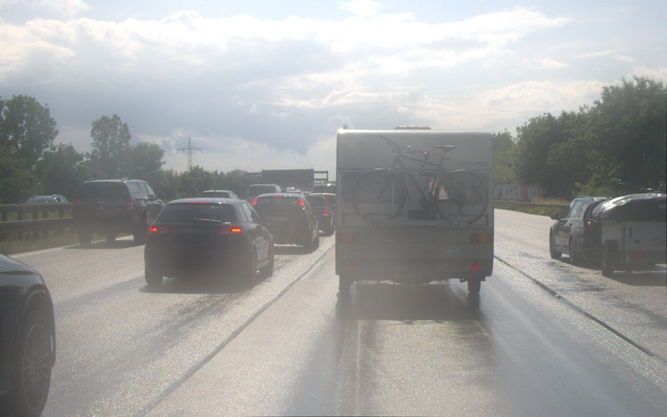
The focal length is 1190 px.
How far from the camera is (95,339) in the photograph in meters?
12.2

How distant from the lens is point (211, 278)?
18.3m

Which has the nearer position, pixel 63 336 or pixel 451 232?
pixel 63 336

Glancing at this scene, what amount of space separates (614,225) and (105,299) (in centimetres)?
1041

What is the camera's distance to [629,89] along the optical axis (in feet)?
261

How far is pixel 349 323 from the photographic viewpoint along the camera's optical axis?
16.1 meters

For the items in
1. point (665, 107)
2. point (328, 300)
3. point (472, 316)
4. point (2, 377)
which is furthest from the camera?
point (665, 107)

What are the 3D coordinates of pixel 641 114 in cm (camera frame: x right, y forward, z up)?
(1985, 7610, 568)

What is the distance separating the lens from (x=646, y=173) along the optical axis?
77.4 meters

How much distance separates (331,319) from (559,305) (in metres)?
3.67

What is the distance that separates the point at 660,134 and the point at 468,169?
62.0 metres

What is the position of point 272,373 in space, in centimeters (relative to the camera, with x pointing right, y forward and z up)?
(-49, 1004, -142)

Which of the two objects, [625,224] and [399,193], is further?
[625,224]

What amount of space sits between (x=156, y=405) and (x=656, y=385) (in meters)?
3.87

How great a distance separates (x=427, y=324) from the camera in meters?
13.8

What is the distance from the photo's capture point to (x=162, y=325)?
44.2ft

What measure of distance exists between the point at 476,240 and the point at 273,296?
3.18 meters

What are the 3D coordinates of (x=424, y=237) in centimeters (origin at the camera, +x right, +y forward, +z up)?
(123, 1574, -43)

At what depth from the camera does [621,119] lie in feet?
253

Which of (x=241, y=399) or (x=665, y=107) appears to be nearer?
(x=241, y=399)

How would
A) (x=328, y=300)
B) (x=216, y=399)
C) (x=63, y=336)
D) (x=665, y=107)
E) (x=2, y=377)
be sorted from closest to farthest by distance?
(x=2, y=377) < (x=216, y=399) < (x=63, y=336) < (x=328, y=300) < (x=665, y=107)

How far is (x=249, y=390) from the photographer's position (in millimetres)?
9119

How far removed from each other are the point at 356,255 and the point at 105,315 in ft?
11.1
